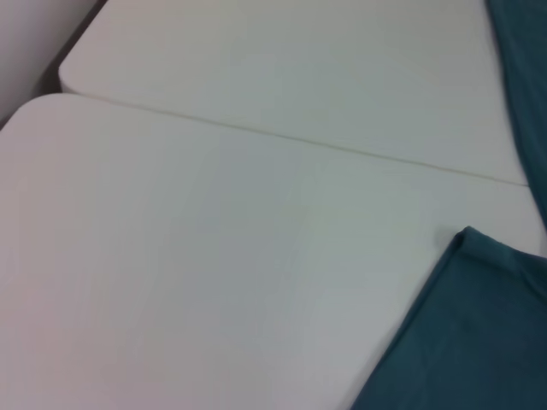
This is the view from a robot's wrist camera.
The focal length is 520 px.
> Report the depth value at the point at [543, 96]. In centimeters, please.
41
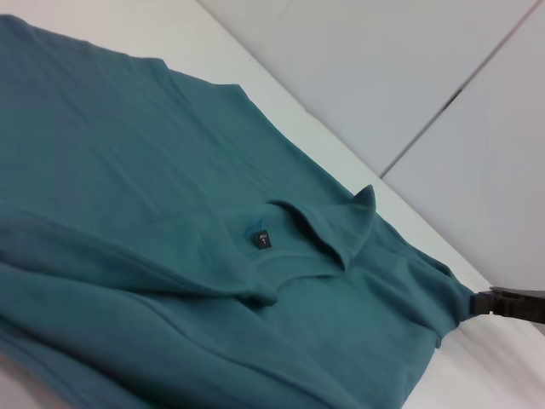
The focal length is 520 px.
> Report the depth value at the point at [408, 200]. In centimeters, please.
93
